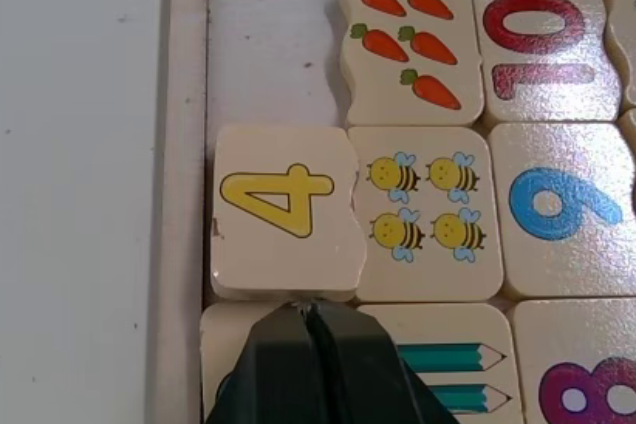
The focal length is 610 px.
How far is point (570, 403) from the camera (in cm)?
10.4
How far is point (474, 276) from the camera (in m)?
0.111
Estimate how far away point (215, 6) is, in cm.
13.5
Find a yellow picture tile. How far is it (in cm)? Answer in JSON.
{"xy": [426, 211], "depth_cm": 11.6}
